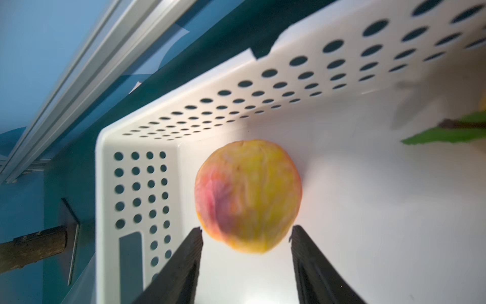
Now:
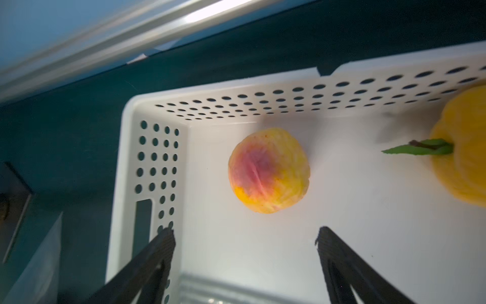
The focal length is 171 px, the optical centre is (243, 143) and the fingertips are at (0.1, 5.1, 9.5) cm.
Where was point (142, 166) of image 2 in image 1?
[123, 199]
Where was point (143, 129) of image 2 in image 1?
[119, 160]
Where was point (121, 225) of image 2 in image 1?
[104, 266]
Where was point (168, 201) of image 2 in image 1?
[161, 230]
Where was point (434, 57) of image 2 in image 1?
out of view
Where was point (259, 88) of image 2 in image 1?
[199, 94]
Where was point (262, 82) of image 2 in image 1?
[196, 86]
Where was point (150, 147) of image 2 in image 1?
[131, 178]
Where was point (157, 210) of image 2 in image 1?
[148, 241]
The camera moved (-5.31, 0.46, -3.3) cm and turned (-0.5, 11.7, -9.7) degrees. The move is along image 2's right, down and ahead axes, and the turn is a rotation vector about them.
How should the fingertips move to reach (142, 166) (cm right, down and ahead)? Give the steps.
Same point in image 1: (123, 199)
Lens distortion: small
Without the rotation = (123, 199) rotated by (0.5, -11.7, 9.7) degrees = (52, 180)
Parallax in x = 52 − 142 = -90 px
Pixels from centre = 52 − 243 = -191 px
Depth = (focal length × move right − pixels from centre × move ahead) ÷ parallax = (171 × (-5.31) − (-191) × (-3.3)) ÷ (-90) = (-908.01 − 630.3) ÷ (-90) = -1538.31 ÷ (-90) = 17.1 cm
Right of the camera ≈ -10.1 cm
Down from the camera ≈ 2.1 cm
From the fingertips = (right, down, depth) − fingertips = (-10.1, 2.1, 17.1) − (0.1, 5.1, 9.5) = (-10.2, -3.0, 7.6) cm
Would the fingertips close on that exact spot? no
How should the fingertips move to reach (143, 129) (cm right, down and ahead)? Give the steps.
Same point in image 1: (119, 160)
Lens distortion: small
Without the rotation = (119, 160) rotated by (0.5, -11.7, 9.7) degrees = (54, 133)
Parallax in x = 54 − 143 = -89 px
Pixels from centre = 54 − 243 = -189 px
Depth = (focal length × move right − pixels from centre × move ahead) ÷ parallax = (171 × (-5.31) − (-189) × (-3.3)) ÷ (-89) = (-908.01 − 623.7) ÷ (-89) = -1531.71 ÷ (-89) = 17.2 cm
Right of the camera = (x − centre x) × depth ÷ focal length = (143 − 243) × 17.2 ÷ 171 = -10.1 cm
Down from the camera = (y − centre y) × depth ÷ focal length = (129 − 143) × 17.2 ÷ 171 = -1.4 cm
From the fingertips = (right, down, depth) − fingertips = (-10.1, -1.4, 17.2) − (0.1, 5.1, 9.5) = (-10.2, -6.5, 7.7) cm
Would the fingertips close on that exact spot? no
